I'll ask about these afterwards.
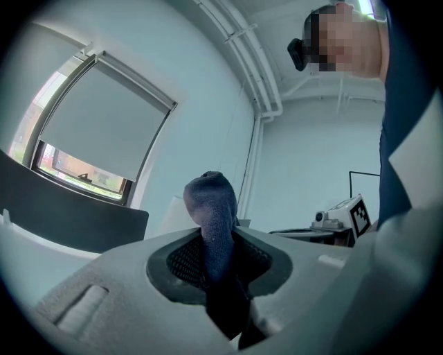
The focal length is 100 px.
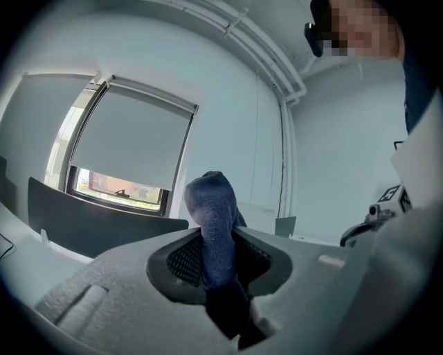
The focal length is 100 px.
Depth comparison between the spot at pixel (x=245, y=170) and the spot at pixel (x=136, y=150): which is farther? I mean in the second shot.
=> spot at pixel (x=245, y=170)
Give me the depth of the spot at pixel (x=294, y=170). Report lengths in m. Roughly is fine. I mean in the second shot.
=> 1.09
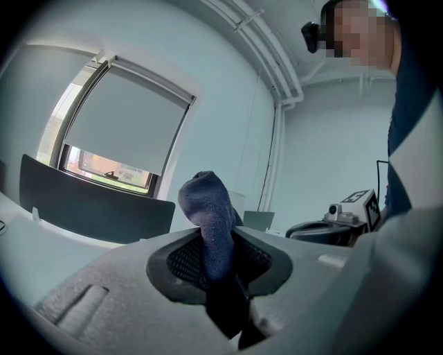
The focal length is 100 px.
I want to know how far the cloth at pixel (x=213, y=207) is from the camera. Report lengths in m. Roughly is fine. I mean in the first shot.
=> 0.10
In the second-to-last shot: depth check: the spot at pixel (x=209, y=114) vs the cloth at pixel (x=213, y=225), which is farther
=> spot at pixel (x=209, y=114)
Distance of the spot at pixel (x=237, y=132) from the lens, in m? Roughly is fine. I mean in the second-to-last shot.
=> 0.74
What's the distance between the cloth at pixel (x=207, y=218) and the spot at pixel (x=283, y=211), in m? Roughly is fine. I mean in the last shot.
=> 1.41
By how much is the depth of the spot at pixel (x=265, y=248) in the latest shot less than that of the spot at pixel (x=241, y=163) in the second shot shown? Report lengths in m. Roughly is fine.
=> 0.68
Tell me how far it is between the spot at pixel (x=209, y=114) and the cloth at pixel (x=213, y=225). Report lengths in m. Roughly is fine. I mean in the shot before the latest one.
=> 0.68
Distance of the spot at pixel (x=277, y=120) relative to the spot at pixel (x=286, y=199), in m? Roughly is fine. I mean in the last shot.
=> 1.10
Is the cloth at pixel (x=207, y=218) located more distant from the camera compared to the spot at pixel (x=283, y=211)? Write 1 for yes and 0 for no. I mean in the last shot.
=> 0
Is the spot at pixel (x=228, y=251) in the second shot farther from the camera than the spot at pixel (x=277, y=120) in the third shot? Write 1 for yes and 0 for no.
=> 0
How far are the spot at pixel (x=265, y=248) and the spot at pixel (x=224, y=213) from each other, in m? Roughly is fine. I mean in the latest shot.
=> 0.05
